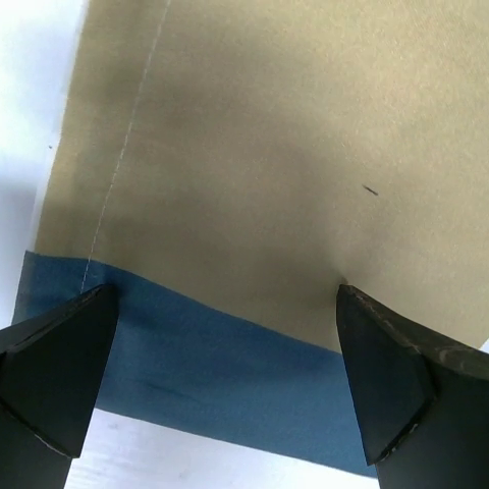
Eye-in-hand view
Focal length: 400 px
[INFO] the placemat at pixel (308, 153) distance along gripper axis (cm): 2.4
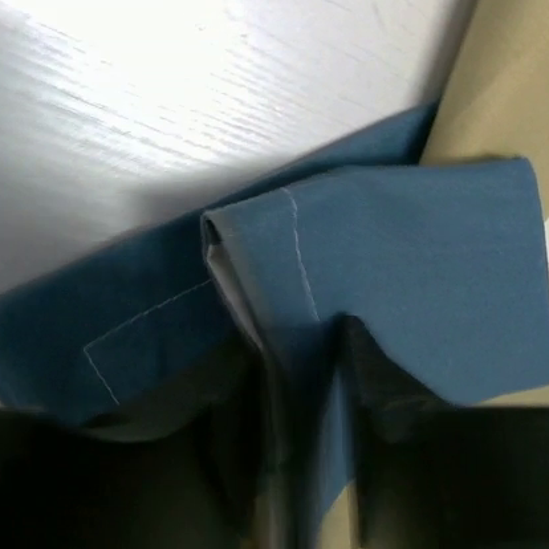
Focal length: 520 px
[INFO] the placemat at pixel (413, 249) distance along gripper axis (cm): 1.3
